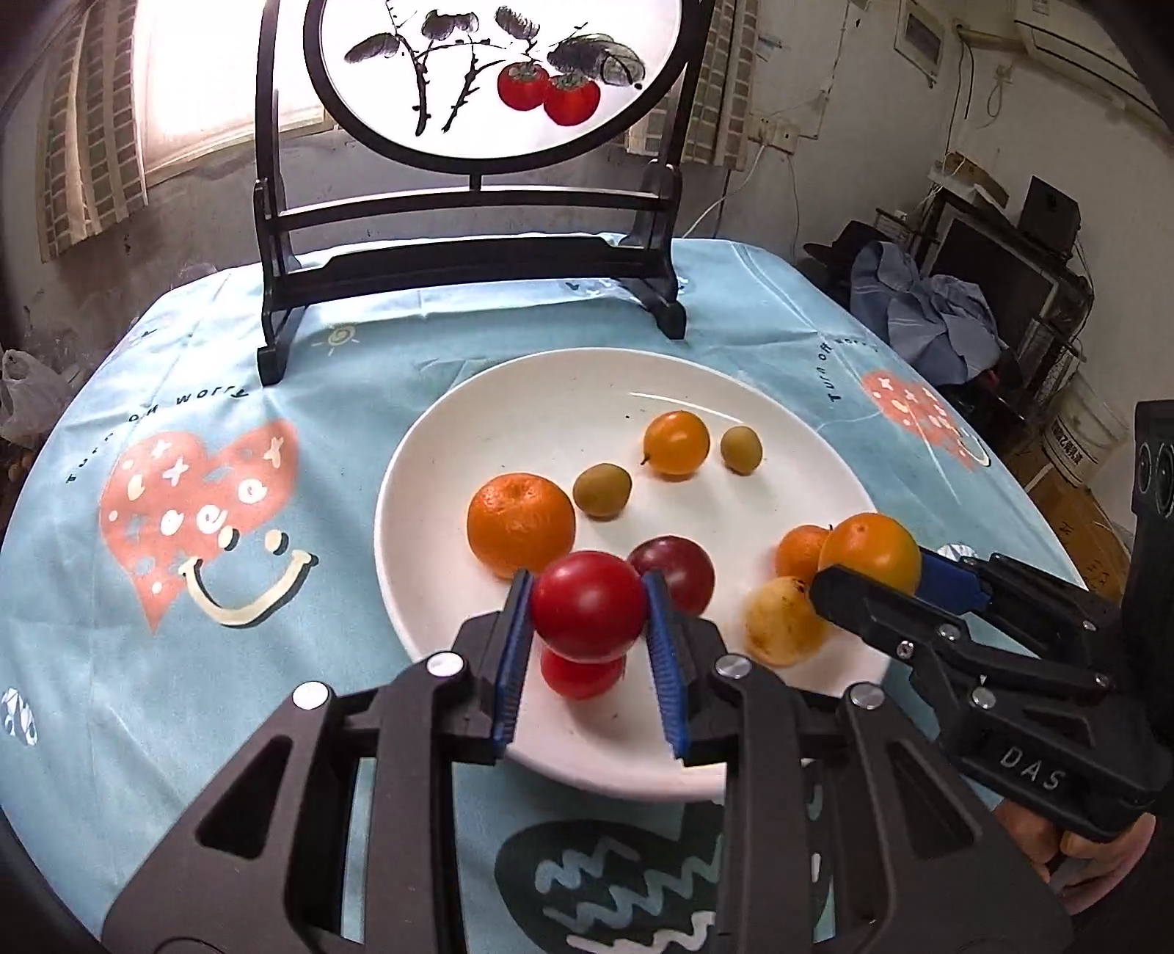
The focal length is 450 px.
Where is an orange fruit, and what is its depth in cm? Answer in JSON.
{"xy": [519, 521], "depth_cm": 17.4}
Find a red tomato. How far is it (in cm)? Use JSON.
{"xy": [588, 604], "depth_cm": 10.3}
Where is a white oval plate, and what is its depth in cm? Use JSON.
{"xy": [552, 415], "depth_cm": 26.7}
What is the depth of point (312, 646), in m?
0.157
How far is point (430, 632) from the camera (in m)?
0.148
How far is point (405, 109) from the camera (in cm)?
24.6
